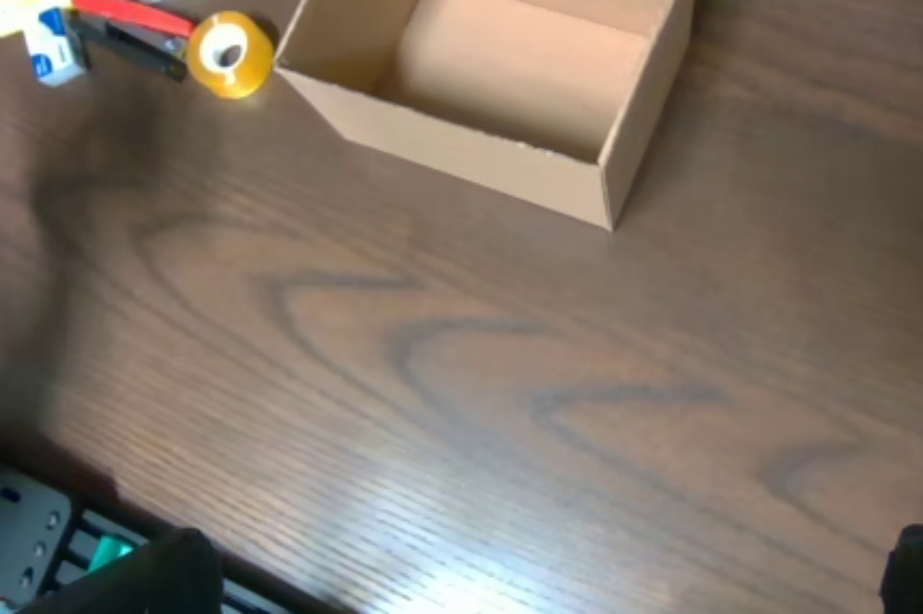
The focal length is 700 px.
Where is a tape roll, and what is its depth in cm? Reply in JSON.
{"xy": [230, 59], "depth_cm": 48.7}
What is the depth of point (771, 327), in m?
0.408
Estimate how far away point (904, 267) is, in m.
0.402
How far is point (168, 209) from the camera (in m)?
0.480
